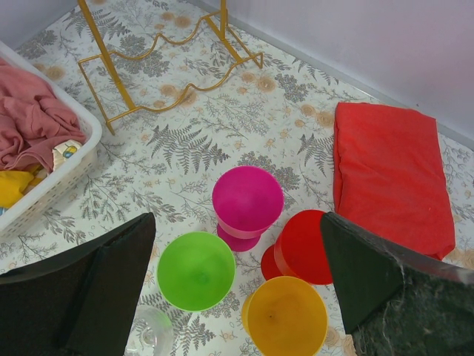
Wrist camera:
Query: Is the green bowl near (196, 265) farther left than the robot hand? True or false?
Result: True.
Query: If the gripper moves 9 centimetres forward, will its fingertips overshoot the pink cup near (247, 194)? True or false?
Result: False.
Query: Hey, the place where the pink cup near (247, 194) is: how would the green bowl near (196, 265) have to move to get there, in the camera's left/right, up/down and forward/back? Round it.
Result: 6 centimetres to the right; 8 centimetres up; 6 centimetres forward.
